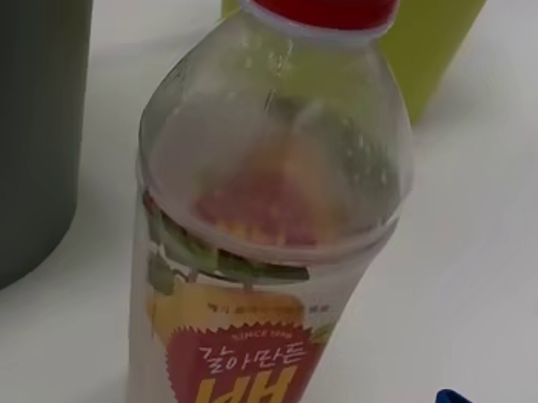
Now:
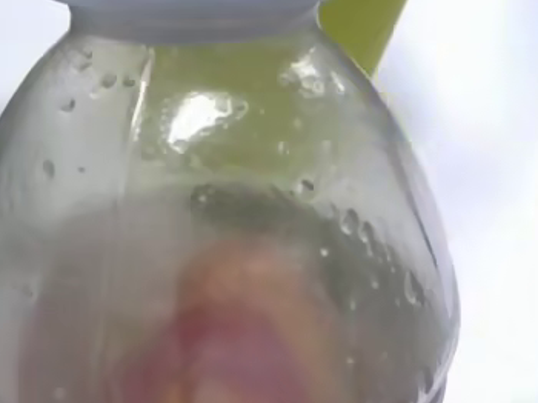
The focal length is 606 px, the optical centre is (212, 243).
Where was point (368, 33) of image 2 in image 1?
[452, 9]
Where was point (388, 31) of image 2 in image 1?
[472, 11]
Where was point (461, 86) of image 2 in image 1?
out of view
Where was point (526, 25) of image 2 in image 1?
out of view
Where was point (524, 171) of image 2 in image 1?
out of view
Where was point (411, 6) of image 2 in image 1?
[498, 1]
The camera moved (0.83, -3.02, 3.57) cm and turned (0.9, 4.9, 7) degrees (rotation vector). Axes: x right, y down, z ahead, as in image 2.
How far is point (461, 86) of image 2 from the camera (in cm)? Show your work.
In image 1: out of view, so can't triangulate
Depth: about 46.4 cm
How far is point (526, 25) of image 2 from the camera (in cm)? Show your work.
In image 1: out of view, so can't triangulate
Depth: about 55.6 cm
